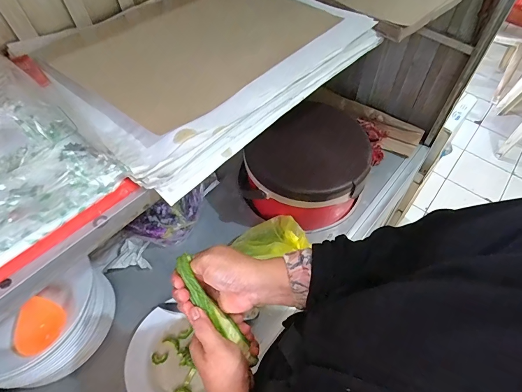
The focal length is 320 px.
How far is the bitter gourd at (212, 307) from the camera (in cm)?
39.0
